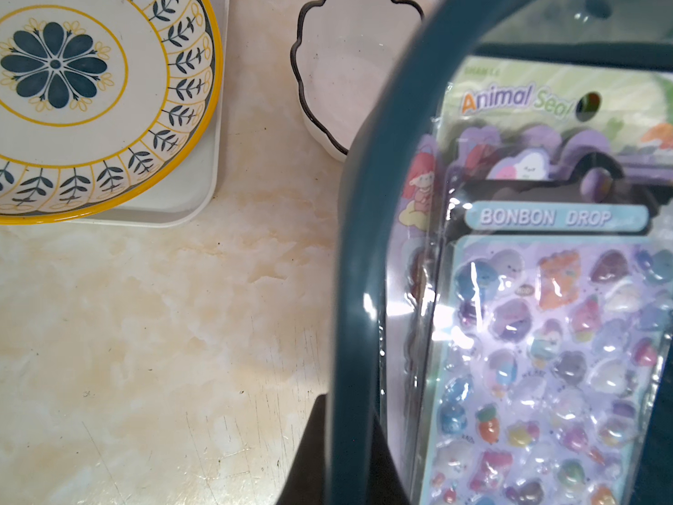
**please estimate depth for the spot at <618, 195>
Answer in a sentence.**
From the viewpoint of this photo, the spot at <618, 195> is 94 millimeters away.

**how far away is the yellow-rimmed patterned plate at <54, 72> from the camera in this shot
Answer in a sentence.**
The camera depth at the yellow-rimmed patterned plate at <54, 72> is 194 millimeters.

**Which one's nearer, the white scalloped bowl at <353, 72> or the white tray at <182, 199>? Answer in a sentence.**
Checking the white scalloped bowl at <353, 72> against the white tray at <182, 199>, the one with less depth is the white tray.

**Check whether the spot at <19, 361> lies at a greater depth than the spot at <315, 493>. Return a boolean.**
true

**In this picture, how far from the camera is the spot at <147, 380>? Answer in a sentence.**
The picture puts the spot at <147, 380> at a depth of 202 millimeters.

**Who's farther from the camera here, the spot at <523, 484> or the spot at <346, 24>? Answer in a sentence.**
Ranking the spot at <523, 484> and the spot at <346, 24> by depth, the farther comes out as the spot at <346, 24>.

